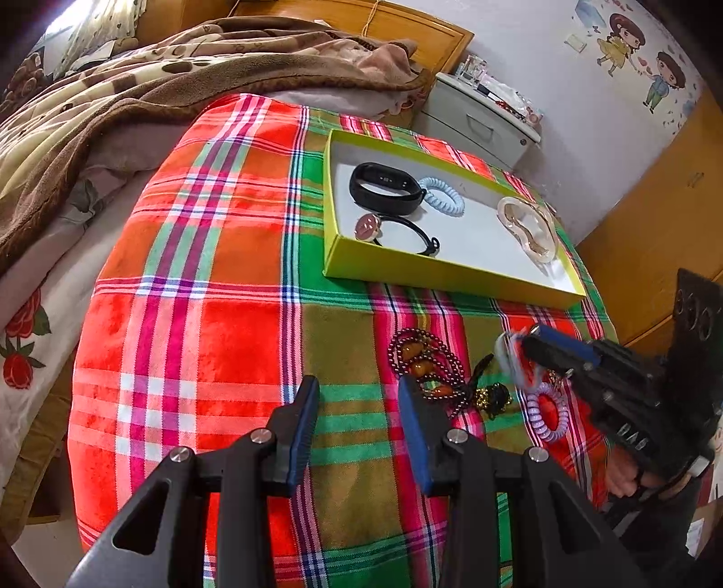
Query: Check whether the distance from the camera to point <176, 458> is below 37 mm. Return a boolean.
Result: false
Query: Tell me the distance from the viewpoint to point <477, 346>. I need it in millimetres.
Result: 176 mm
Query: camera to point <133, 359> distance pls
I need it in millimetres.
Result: 101 mm
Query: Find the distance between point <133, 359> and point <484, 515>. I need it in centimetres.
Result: 15.0 cm
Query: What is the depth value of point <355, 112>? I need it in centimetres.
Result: 50.3 cm
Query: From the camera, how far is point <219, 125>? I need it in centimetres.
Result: 21.8 cm
